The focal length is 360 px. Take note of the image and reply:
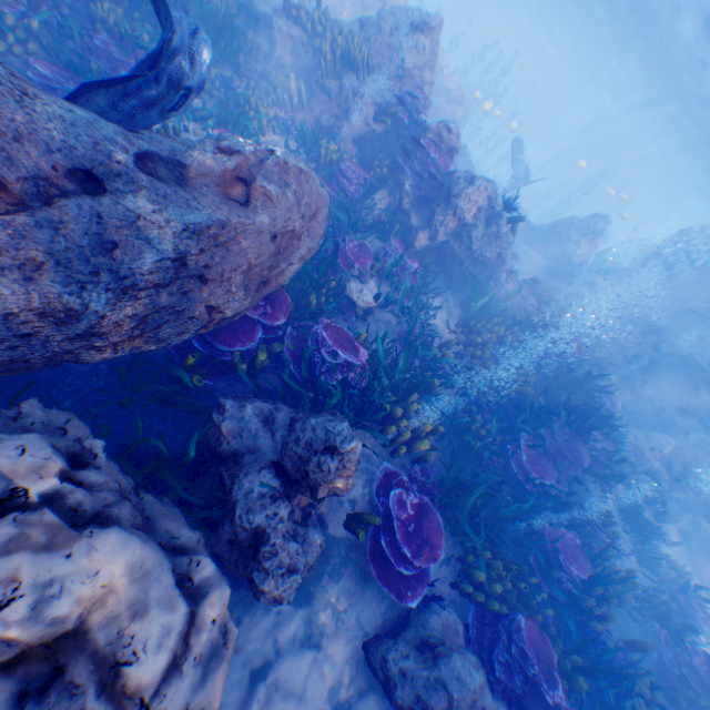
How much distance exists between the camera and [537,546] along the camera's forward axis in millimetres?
7418

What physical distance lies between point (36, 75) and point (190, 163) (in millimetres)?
4844

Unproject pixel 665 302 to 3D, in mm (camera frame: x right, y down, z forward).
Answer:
(15722, -2672, 18000)

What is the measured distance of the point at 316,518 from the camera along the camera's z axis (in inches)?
195

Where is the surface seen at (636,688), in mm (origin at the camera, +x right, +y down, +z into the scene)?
(5217, 6185, 6586)

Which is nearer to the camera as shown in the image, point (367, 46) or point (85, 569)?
point (85, 569)

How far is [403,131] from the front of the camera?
31.0ft

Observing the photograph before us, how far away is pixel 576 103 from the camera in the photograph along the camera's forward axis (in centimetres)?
5328

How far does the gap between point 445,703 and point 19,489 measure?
16.6ft

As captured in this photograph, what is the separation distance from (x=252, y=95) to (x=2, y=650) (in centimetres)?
1166

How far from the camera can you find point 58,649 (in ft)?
5.90

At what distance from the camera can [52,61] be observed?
643cm

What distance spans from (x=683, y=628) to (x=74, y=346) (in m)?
14.1

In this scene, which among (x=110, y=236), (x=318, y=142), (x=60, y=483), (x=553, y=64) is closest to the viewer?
(x=60, y=483)

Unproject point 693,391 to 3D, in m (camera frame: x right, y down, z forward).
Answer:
(13.60, 1.45, 14.24)

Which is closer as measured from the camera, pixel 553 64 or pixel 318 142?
pixel 318 142

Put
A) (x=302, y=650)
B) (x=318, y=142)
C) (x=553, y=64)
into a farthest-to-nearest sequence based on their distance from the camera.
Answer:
(x=553, y=64) → (x=318, y=142) → (x=302, y=650)

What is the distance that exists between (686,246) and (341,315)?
69.5ft

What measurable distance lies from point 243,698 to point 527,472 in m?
6.44

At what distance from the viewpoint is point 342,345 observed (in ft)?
19.2

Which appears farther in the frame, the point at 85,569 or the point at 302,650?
the point at 302,650

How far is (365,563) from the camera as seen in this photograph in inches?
207

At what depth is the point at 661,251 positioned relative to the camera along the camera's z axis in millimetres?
19547
